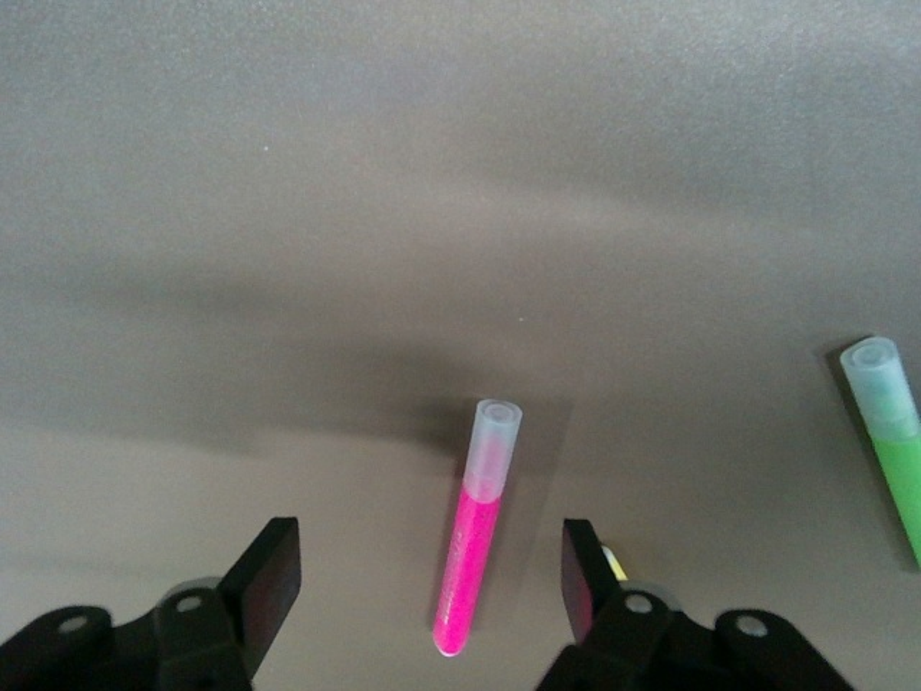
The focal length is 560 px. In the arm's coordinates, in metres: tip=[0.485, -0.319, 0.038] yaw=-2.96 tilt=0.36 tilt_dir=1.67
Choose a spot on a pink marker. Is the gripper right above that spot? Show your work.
Pink marker: at (497, 421)
Where the gripper would land: (439, 462)
Offset right in the image ≈ 0.022 m
Offset up in the image ≈ 0.024 m
Image right, in the arm's axes = (cos(yaw), sin(yaw)) = (cos(-2.96), sin(-2.96)) = (-0.984, -0.181)
Image up, in the arm's axes = (-sin(yaw), cos(yaw)) = (0.181, -0.984)
Move = offset right * image right + offset up * image up = 0.022 * (-0.984, -0.181) + 0.024 * (0.181, -0.984) = (-0.017, -0.028) m
Goal = tip + move = (0.485, -0.319) + (-0.017, -0.028) = (0.468, -0.347) m
Distance to move = sqrt((-0.017)^2 + (-0.028)^2) = 0.033 m
Lined up (within 0.02 m)? 0.033 >= 0.02, so no
